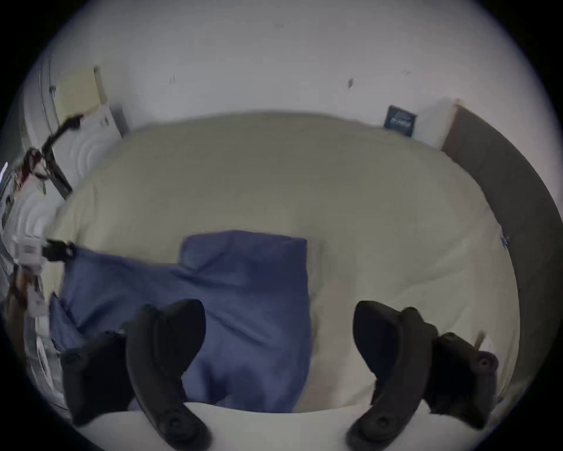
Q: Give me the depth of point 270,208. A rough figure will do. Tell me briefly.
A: Point 270,208 has a depth from the camera of 29 cm.
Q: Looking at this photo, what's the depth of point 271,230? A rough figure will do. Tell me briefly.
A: From the viewpoint of this photo, point 271,230 is 26 cm away.
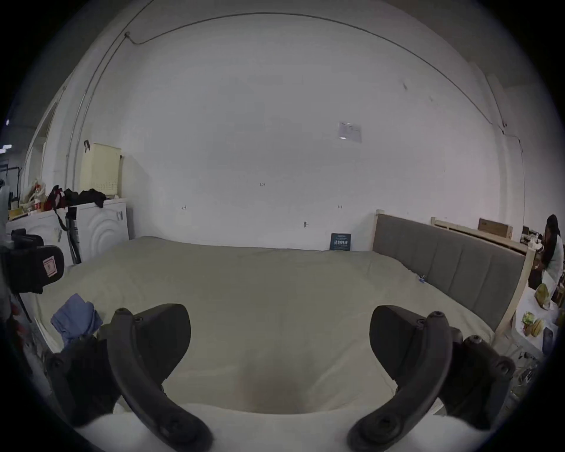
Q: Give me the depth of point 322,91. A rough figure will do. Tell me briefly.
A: Point 322,91 has a depth from the camera of 110 cm.
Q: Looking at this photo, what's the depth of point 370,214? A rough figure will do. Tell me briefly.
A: From the viewpoint of this photo, point 370,214 is 130 cm away.
